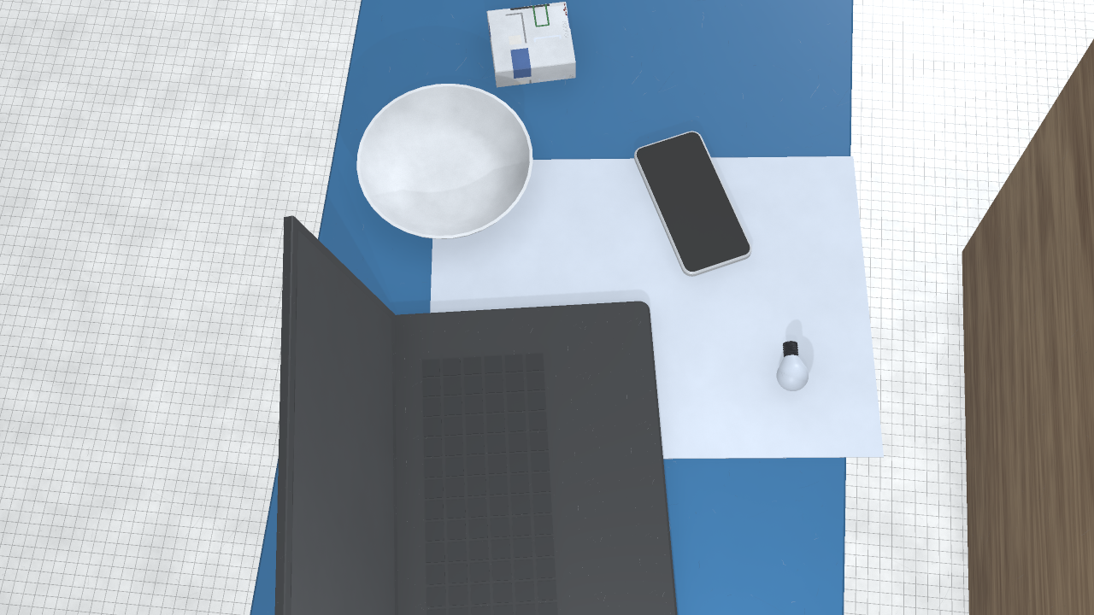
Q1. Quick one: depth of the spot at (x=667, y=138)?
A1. 1.34 meters.

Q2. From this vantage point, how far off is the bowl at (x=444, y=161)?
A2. 1.34 meters.

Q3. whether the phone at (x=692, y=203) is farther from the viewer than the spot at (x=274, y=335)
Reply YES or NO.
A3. NO.

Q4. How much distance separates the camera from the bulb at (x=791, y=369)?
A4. 1.23 meters.

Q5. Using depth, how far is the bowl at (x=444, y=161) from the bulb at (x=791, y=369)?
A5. 0.40 meters.

